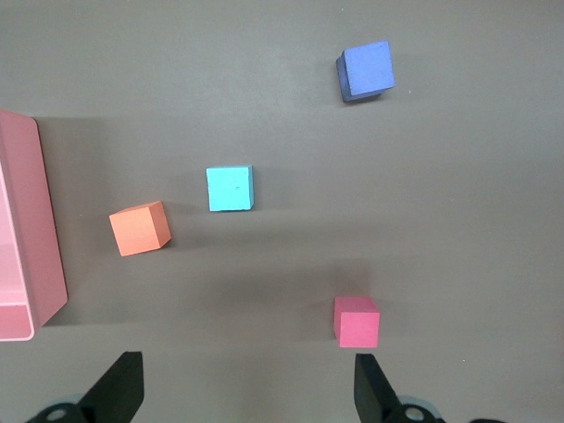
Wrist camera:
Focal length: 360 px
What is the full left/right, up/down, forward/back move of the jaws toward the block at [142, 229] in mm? 177 mm left / 28 mm up / 349 mm forward
